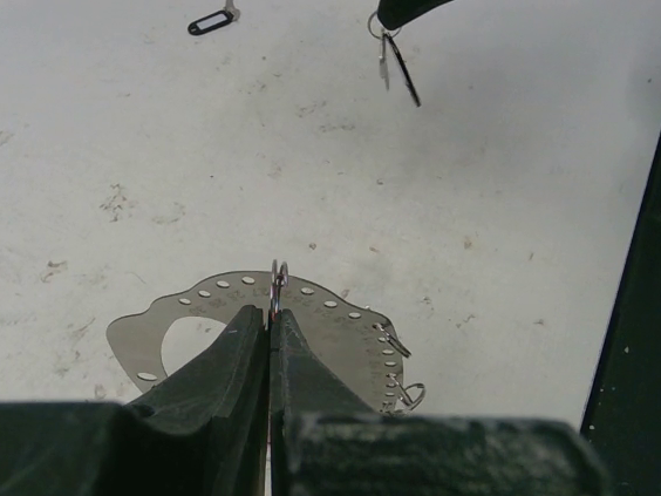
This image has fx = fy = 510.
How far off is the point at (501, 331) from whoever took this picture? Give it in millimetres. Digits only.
329
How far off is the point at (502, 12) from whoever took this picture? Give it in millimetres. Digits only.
519
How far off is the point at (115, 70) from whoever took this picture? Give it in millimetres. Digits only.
471
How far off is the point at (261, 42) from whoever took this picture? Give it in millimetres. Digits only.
494
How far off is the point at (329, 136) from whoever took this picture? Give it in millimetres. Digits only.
424
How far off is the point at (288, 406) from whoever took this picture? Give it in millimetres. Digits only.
76
